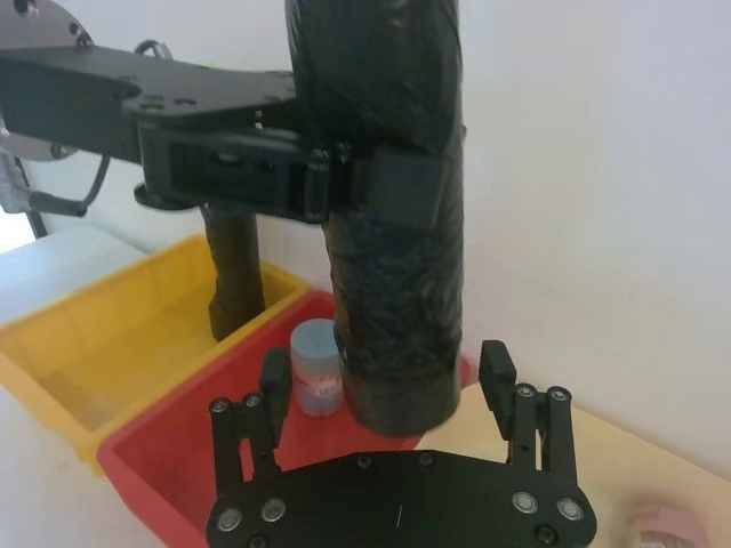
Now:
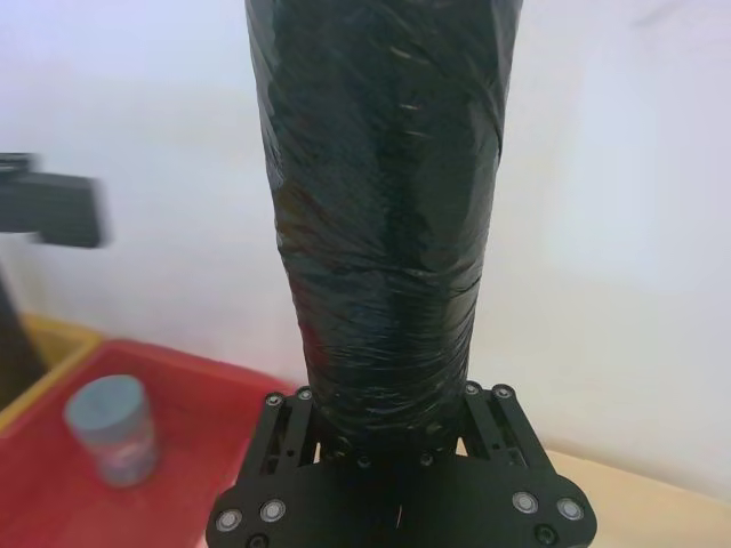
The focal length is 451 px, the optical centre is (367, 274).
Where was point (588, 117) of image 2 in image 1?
out of view
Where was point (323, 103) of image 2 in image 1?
moved
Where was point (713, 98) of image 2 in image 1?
out of view
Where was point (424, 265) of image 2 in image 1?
moved
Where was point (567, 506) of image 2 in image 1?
on the gripper
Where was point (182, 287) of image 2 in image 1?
hidden
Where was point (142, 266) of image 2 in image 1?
hidden
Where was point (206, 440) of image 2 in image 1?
hidden
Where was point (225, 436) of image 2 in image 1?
hidden
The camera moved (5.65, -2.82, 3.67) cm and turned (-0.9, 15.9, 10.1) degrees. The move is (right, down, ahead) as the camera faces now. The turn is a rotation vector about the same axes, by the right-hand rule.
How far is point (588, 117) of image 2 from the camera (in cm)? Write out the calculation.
Same point in image 1: out of view, so can't triangulate
Estimated depth ≈ 21.2 cm
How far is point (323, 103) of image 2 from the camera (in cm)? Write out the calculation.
Same point in image 1: it moved, so can't triangulate
Estimated depth ≈ 7.2 cm
